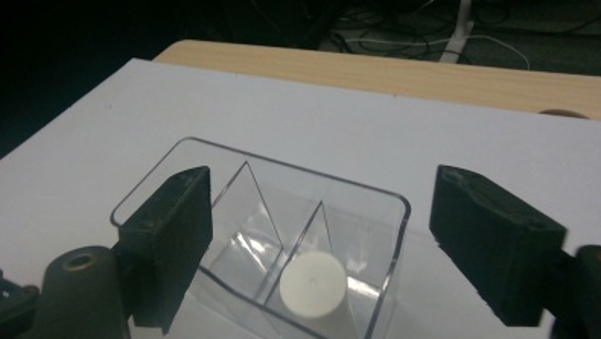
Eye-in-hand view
| deeper of pixel (149, 64) and the box near (286, 167) | pixel (149, 64) |
| pixel (12, 286) depth value | 0.175 m |
| pixel (285, 67) camera range | 0.446 m |
| straight-line distance the box near (286, 167) to pixel (149, 64) | 0.417 m |
| depth reading for pixel (458, 40) | 1.425 m |
| pixel (551, 99)/pixel (403, 34) farther from lens | pixel (403, 34) |
